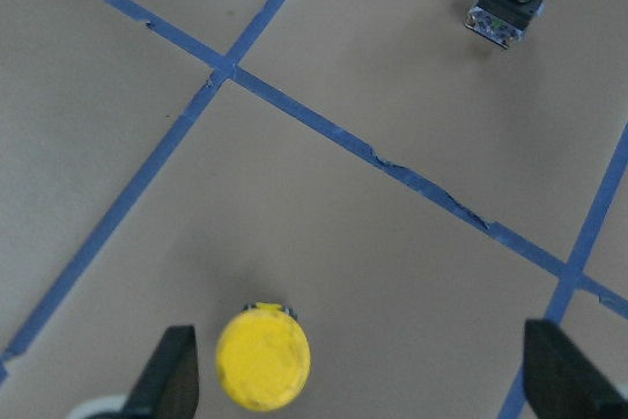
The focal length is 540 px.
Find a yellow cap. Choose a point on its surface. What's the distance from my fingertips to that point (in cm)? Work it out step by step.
Where the fingertips would meet: pixel (356, 335), depth ≈ 16.0 cm
Yellow cap: pixel (261, 346), depth ≈ 24.1 cm
Ahead = object depth − fingertip depth = 24.1 − 16.0 = 8.1 cm
Right of the fingertips ≈ -3.6 cm
Down from the fingertips ≈ 3.4 cm
Straight-line distance = √(ahead² + right² + down²) = √(8.1² + (-3.6)² + 3.4²) = 9.5 cm
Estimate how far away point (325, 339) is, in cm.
29.3
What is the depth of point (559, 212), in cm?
31.7
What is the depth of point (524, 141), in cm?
32.9
